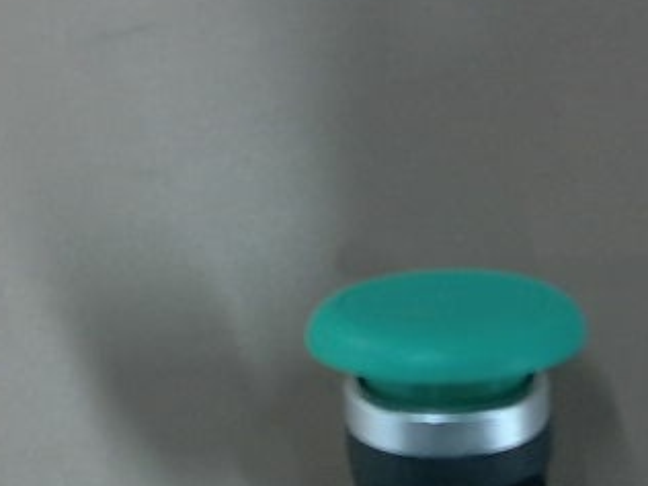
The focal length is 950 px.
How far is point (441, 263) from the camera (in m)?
0.16
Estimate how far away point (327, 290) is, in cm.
16.5
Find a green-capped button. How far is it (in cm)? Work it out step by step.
Position in the image: (431, 337)
Edge pixels: (306, 339), (585, 339)
Size in the image = 585 - 306 = 279 px
Actual size: about 4.3 cm
Distance from the camera = focal length * actual size / size in the image = 950 * 4.3 / 279 = 14.6 cm
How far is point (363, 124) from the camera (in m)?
0.16
